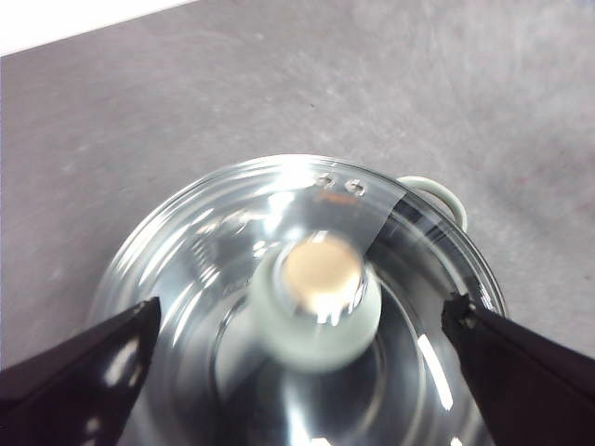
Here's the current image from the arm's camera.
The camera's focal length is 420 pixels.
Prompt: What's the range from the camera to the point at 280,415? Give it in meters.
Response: 0.321 m

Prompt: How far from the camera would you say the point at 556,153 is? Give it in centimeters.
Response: 54.7 cm

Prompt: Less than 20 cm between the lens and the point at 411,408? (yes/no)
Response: No

